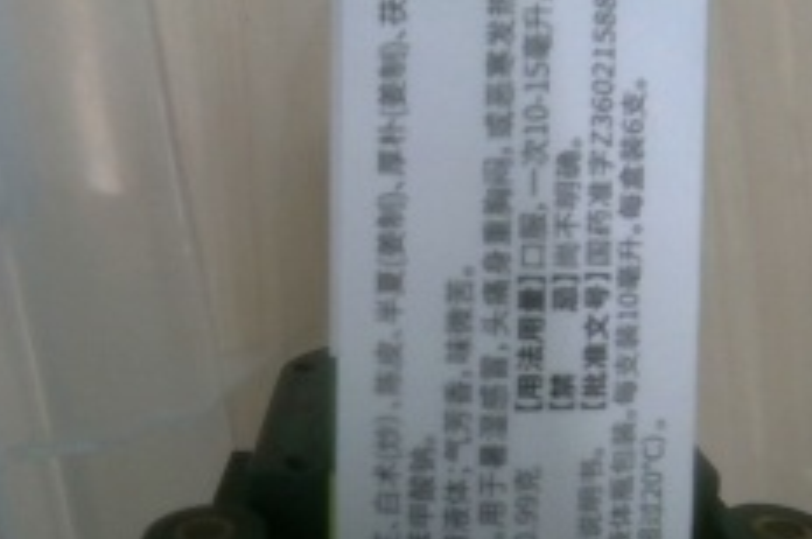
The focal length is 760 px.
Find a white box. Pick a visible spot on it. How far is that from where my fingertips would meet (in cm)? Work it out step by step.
Where the fingertips would meet: pixel (436, 400), depth ~ 11.2 cm
White box: pixel (512, 288), depth ~ 6.4 cm
Forward = object depth - fingertip depth = 6.4 - 11.2 = -4.8 cm
Right of the fingertips ~ 0.3 cm
Down from the fingertips ~ -1.2 cm
Straight-line distance = sqrt(forward**2 + right**2 + down**2) = sqrt((-4.8)**2 + 0.3**2 + (-1.2)**2) = 5.0 cm
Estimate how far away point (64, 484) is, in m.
0.183
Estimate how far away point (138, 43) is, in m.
0.173
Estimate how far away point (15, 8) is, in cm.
17.1
